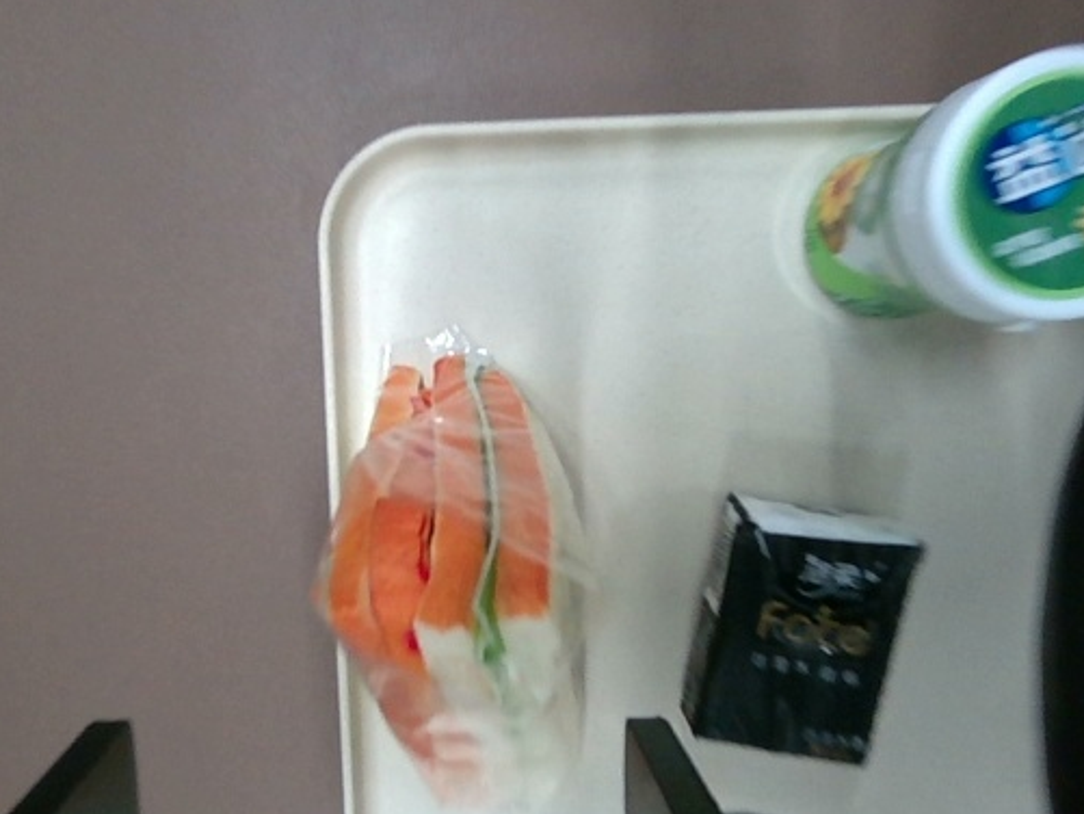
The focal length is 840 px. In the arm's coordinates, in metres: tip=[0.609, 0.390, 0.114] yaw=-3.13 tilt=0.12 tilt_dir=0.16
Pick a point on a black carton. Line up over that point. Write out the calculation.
Black carton: at (799, 626)
Where the gripper would land: (410, 667)
Error right in the picture: about 0.103 m
Error up in the picture: about -0.016 m (as if seen from straight overhead; perspective puts the point's pixel above the landing spot)
Picture right, in the arm's axes = (cos(yaw), sin(yaw)) = (cos(-3.13), sin(-3.13)) = (-1.000, -0.012)
Picture up, in the arm's axes = (-sin(yaw), cos(yaw)) = (0.012, -1.000)
Move = error right * picture right + error up * picture up = 0.103 * (-1.000, -0.012) + (-0.016) * (0.012, -1.000) = (-0.103, 0.015) m
New position = tip + move = (0.609, 0.390) + (-0.103, 0.015) = (0.506, 0.405) m
Distance to move = sqrt((-0.103)^2 + 0.015^2) = 0.104 m
Lined up before moving (within 0.02 m)? 0.104 >= 0.02, so no
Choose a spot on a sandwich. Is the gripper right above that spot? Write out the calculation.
Sandwich: at (457, 581)
Where the gripper would land: (410, 667)
Error right in the picture: about 0.011 m
Error up in the picture: about 0.020 m
Picture right, in the arm's axes = (cos(yaw), sin(yaw)) = (cos(-3.13), sin(-3.13)) = (-1.000, -0.012)
Picture up, in the arm's axes = (-sin(yaw), cos(yaw)) = (0.012, -1.000)
Move = error right * picture right + error up * picture up = 0.011 * (-1.000, -0.012) + 0.020 * (0.012, -1.000) = (-0.011, -0.020) m
New position = tip + move = (0.609, 0.390) + (-0.011, -0.020) = (0.598, 0.370) m
Distance to move = sqrt((-0.011)^2 + (-0.020)^2) = 0.023 m
Lined up (within 0.02 m)? 0.023 >= 0.02, so no
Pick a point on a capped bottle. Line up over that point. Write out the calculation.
Capped bottle: at (972, 213)
Where the gripper would land: (410, 667)
Error right in the picture: about 0.117 m
Error up in the picture: about 0.094 m
Picture right, in the arm's axes = (cos(yaw), sin(yaw)) = (cos(-3.13), sin(-3.13)) = (-1.000, -0.012)
Picture up, in the arm's axes = (-sin(yaw), cos(yaw)) = (0.012, -1.000)
Move = error right * picture right + error up * picture up = 0.117 * (-1.000, -0.012) + 0.094 * (0.012, -1.000) = (-0.116, -0.095) m
New position = tip + move = (0.609, 0.390) + (-0.116, -0.095) = (0.493, 0.295) m
Distance to move = sqrt((-0.116)^2 + (-0.095)^2) = 0.150 m
Lined up before moving (within 0.02 m)? 0.150 >= 0.02, so no
